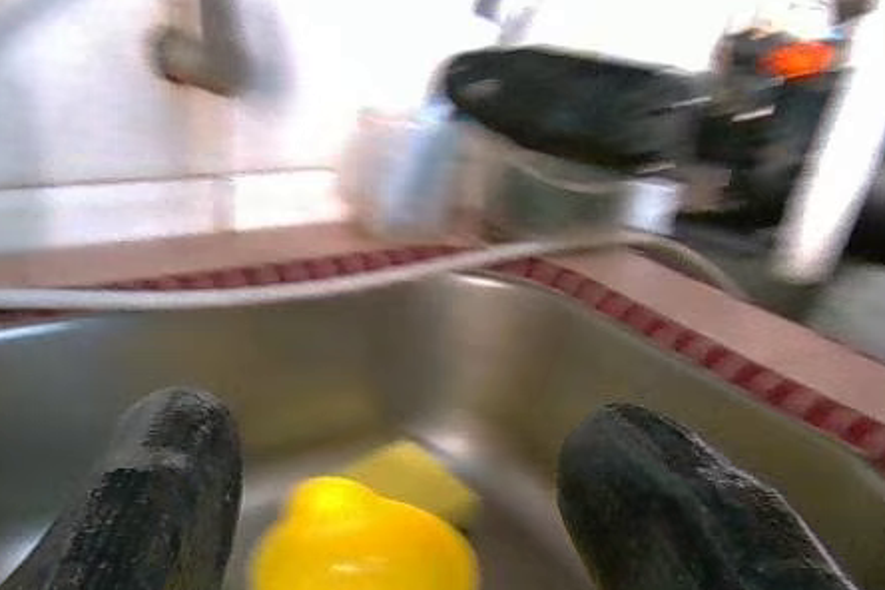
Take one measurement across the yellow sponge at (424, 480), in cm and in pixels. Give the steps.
Physical size ≈ 7.8 cm
Edge pixels: (367, 454), (477, 505)
Size in the image = √((477 − 367)² + (505 − 454)²) = 121 px
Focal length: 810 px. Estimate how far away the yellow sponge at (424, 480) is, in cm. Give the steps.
Distance from the camera = focal length × physical size ÷ size in the image = 810 × 7.8 ÷ 121 = 52.2 cm
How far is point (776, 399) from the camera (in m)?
0.377
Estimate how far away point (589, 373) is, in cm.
47.0
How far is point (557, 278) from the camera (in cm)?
49.3
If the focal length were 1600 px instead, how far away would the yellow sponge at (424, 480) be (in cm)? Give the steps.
Distance from the camera = focal length × physical size ÷ size in the image = 1600 × 7.8 ÷ 121 = 103.1 cm
